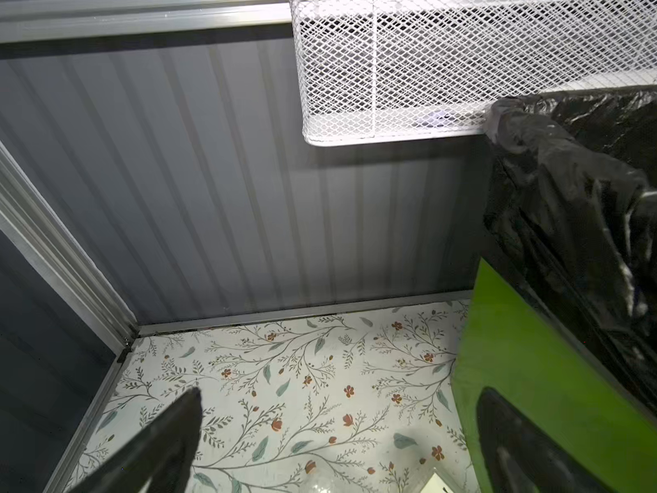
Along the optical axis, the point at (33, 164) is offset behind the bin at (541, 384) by 19.3 cm.
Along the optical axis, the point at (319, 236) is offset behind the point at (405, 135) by 22.9 cm.
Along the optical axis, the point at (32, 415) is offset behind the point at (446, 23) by 19.9 cm.
